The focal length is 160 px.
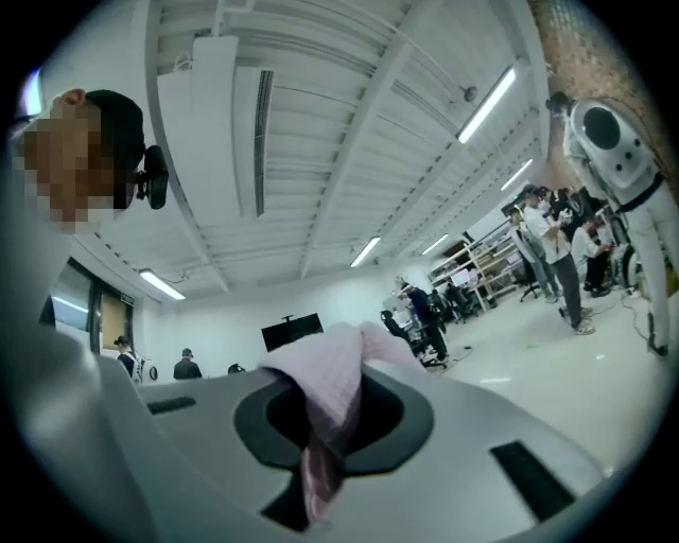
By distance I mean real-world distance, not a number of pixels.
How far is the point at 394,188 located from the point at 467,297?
353.9 cm

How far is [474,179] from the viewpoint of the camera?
8.723 feet

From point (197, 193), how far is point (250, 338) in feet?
9.80

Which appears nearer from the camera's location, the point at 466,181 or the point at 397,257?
the point at 466,181

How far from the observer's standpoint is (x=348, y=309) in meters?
4.15

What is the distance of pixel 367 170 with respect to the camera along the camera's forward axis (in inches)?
77.53

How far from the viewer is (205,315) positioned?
2863 millimetres

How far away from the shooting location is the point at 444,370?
191.6 cm

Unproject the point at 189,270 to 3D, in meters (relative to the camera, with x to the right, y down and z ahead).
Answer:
(-2.678, 0.018, 2.254)

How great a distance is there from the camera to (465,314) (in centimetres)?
366.6

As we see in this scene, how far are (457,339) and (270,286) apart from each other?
4407 mm

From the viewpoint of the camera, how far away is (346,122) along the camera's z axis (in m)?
1.30

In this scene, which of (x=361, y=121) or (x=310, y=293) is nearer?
(x=361, y=121)

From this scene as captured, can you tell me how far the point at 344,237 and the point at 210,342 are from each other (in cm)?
366.5

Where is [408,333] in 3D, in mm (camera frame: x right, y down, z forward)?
(1294, 1174, 2695)

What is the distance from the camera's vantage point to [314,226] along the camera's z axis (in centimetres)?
262.4

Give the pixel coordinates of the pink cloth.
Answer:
(323,407)

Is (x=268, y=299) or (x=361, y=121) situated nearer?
(x=361, y=121)
